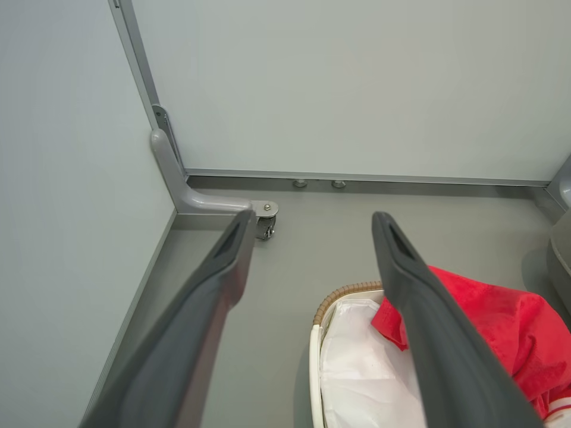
The actual distance between the spot at 481,70 and the spot at 518,216 is close to 41.1 centimetres.
By my estimate, the spot at 481,70 is 50.6 centimetres from the camera.
The distance between the camera and the spot at 517,282 comes out to 56.8 centimetres.
Of the two, the spot at 383,192 and the spot at 559,74, the farther is the spot at 383,192.
The segment joining the spot at 94,163 and the spot at 559,74 has a length of 80.6 centimetres.
The front-to-back separation from the spot at 371,119 back to the spot at 518,216 is 10.6 centimetres.
The scene depth at the spot at 94,163 is 36.5 centimetres.
